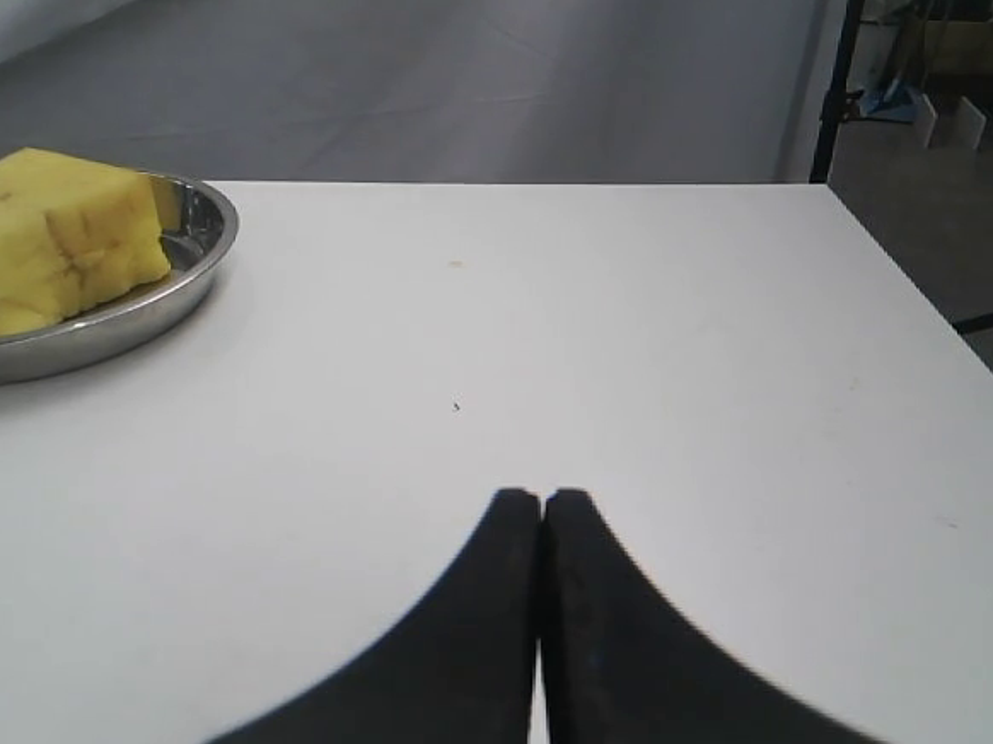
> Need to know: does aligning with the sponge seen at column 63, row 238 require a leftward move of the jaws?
yes
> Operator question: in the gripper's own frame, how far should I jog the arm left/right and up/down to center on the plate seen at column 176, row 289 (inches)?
7.3 inches to the left and 1.9 inches down
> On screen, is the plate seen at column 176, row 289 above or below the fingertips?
above
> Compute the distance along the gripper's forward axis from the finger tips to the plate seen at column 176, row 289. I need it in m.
0.335 meters
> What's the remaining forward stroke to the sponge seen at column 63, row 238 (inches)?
13.6 inches
